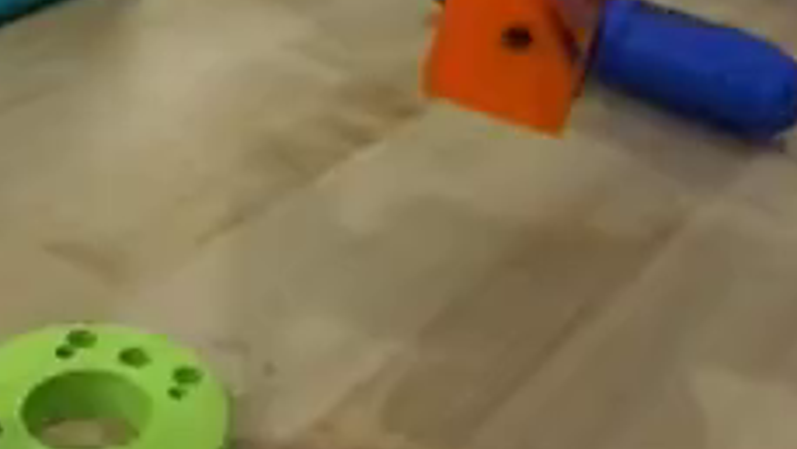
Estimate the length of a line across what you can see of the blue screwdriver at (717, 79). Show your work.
Physical size: about 4.9 cm
Endpoints: (702, 125), (734, 29)
Size in the image = sqrt((734 - 702)^2 + (125 - 29)^2) = 101 px
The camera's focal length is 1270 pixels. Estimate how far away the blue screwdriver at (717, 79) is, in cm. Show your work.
Distance = focal length * physical size / size in the image = 1270 * 4.9 / 101 = 61.6 cm
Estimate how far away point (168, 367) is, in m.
0.407
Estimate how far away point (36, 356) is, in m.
0.401
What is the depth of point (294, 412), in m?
0.427
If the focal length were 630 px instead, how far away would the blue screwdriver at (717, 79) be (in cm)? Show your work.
Distance = focal length * physical size / size in the image = 630 * 4.9 / 101 = 30.6 cm
